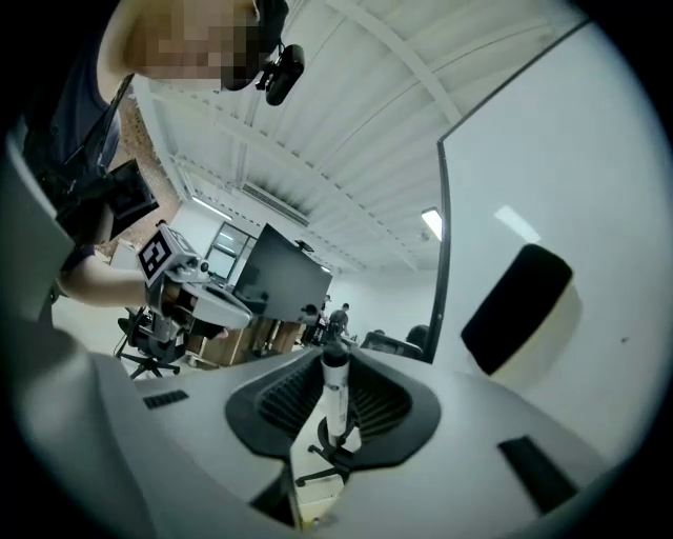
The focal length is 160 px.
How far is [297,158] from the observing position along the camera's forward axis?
1.939 metres

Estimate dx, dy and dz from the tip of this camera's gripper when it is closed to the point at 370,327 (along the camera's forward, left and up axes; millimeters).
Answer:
(3799, -893, -1567)

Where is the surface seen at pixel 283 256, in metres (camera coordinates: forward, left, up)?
(1.399, 0.484, 0.084)

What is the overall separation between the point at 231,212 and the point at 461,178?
477.5cm

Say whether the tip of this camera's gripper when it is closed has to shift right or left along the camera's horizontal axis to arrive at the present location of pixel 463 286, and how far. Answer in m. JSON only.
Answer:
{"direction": "right", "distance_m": 0.163}

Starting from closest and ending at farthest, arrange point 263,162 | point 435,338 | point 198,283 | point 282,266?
1. point 435,338
2. point 198,283
3. point 282,266
4. point 263,162

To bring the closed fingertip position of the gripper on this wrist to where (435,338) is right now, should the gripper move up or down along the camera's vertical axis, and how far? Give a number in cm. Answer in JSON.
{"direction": "down", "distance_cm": 4.0}

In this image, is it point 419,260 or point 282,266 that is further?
point 419,260

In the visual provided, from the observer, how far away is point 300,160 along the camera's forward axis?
1962 millimetres

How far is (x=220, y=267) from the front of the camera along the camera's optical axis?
369.4cm

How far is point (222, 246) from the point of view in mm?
3703

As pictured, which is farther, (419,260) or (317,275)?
(419,260)

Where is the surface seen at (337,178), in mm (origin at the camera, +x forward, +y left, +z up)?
(2138, -7, 1268)

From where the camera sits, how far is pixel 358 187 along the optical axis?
2.192m

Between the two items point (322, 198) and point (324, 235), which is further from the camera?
point (324, 235)

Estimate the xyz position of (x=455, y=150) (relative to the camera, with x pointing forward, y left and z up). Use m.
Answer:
(0.246, -0.255, 0.247)

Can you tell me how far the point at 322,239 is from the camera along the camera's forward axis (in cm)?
424.4

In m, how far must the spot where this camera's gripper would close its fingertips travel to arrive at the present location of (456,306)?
0.163

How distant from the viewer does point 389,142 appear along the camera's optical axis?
1.396 meters

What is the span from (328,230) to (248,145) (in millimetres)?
2337

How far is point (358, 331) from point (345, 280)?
6.372 ft

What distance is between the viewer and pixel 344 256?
15.171 feet

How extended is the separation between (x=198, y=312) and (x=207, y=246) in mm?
4829

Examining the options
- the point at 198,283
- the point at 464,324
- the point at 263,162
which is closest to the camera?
the point at 464,324

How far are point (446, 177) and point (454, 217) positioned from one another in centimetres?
12.0

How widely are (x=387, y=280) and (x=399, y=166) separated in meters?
3.071

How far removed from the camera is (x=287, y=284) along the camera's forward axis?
1.511m
